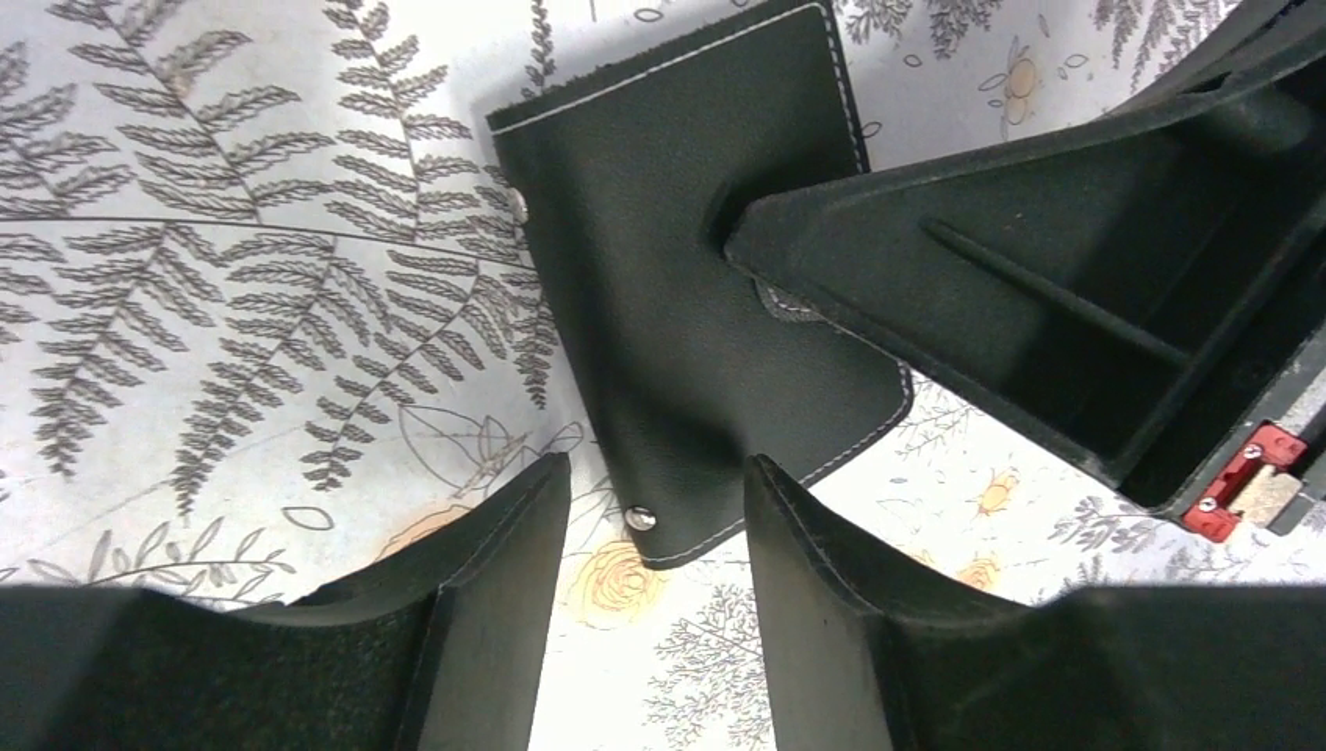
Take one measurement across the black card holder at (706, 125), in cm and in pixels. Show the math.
Actual size ≈ 10.2 cm
Edges: (653, 51), (803, 480)
Size in pixels = √((803 - 653)² + (480 - 51)²) = 454 px
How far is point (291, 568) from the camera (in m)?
0.131
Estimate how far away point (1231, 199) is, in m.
0.115
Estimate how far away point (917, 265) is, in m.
0.125
